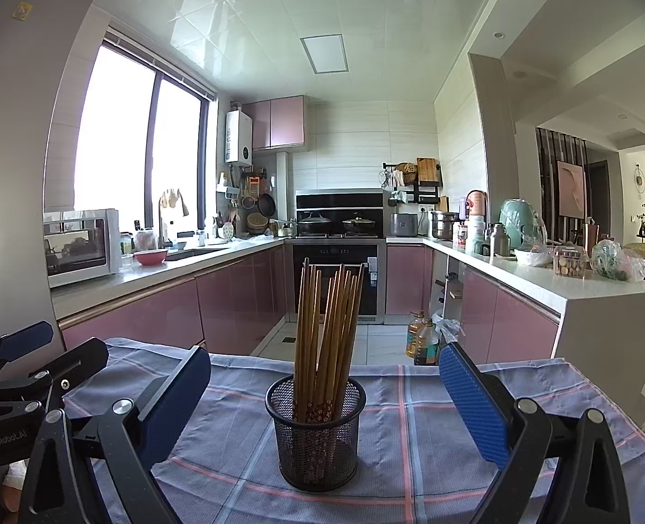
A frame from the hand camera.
The estimated depth of the spot at pixel <122, 409> from the camera is 6 centimetres.
Seen from the camera, the spot at pixel <429, 462> lies at a depth of 23 centimetres.
Looking through the camera, the spot at pixel <311, 96> is about 264 centimetres away.
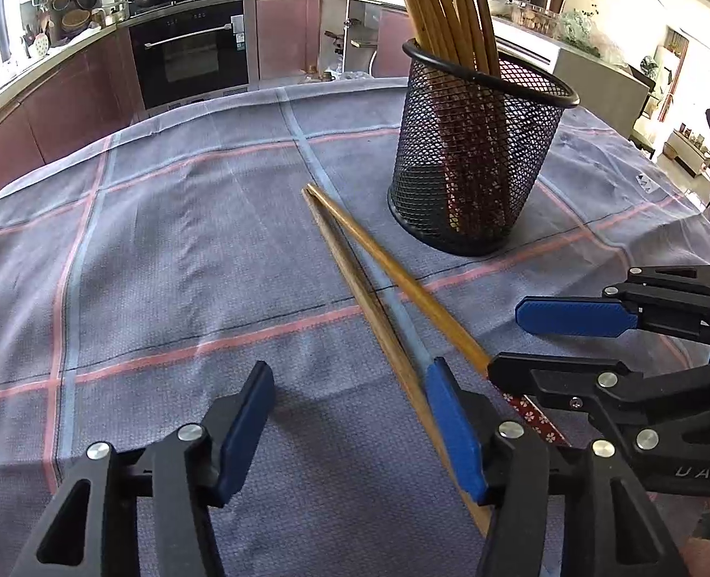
The estimated depth of the spot at pixel <352, 284> from the camera is 16 centimetres.
Seen from the camera, the spot at pixel <278, 220> lies at a depth of 18 centimetres.
Looking through the camera, the spot at pixel <389, 417> is about 12 centimetres away.
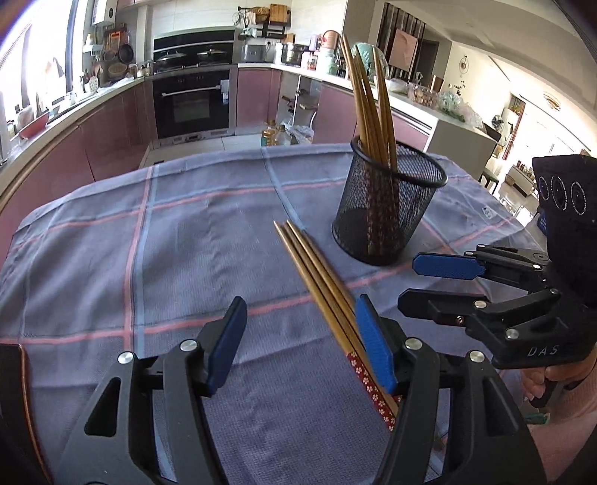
The estimated depth of the spot at pixel <260, 181> from the camera is 28 centimetres.
Seen from the camera, the spot at pixel <155, 219> lies at a depth of 21 centimetres.
Looking through the camera, the spot at pixel <333, 181> is about 31 centimetres away.
